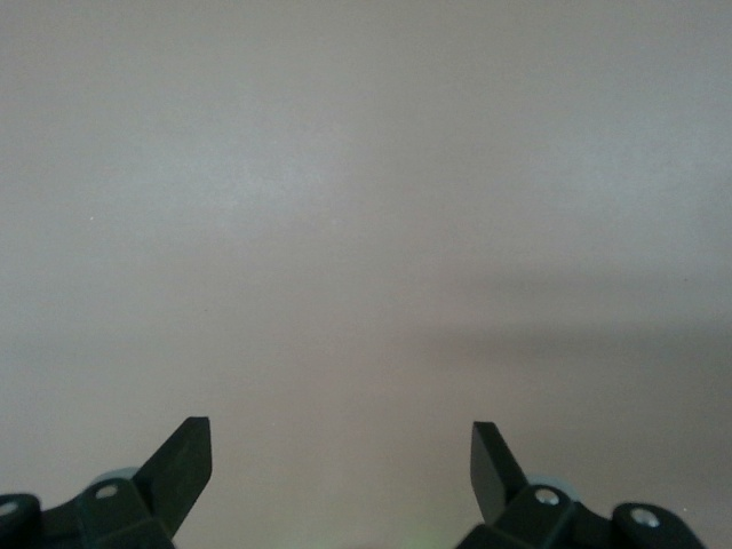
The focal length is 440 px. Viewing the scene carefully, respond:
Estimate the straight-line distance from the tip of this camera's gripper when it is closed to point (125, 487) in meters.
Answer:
0.076

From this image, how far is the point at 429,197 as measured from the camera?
0.608 m

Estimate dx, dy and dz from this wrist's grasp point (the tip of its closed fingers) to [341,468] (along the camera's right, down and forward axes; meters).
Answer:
(-0.032, 0.221, 0.497)

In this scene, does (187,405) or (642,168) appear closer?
(642,168)

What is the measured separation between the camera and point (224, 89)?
1.966 feet

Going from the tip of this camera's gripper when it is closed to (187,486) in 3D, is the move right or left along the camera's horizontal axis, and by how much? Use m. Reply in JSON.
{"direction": "left", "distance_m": 0.045}

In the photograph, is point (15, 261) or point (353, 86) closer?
point (353, 86)

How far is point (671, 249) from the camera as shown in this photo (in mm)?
602

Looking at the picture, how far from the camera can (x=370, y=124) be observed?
23.57 inches

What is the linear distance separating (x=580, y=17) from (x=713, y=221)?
1.066 feet

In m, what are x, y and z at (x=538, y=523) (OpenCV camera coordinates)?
(0.037, 0.053, 0.095)

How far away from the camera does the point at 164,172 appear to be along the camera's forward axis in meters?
0.617

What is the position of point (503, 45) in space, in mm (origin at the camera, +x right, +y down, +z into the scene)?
(177, -308, 579)

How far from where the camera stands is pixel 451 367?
635 millimetres

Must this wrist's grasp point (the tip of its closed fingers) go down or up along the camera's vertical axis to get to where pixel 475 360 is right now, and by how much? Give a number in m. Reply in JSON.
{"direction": "down", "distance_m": 0.054}

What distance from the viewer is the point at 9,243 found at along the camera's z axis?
63.7 cm

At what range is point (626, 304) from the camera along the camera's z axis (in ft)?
2.013

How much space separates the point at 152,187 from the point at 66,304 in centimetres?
22.0

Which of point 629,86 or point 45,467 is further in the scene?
point 45,467

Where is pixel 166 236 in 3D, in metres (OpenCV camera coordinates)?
(-0.289, -0.062, 0.628)

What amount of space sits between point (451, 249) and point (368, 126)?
20.2 centimetres

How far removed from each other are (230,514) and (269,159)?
53.8 centimetres

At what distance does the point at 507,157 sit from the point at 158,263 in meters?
0.511

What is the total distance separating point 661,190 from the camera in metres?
0.594

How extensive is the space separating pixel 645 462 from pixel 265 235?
63.7 centimetres
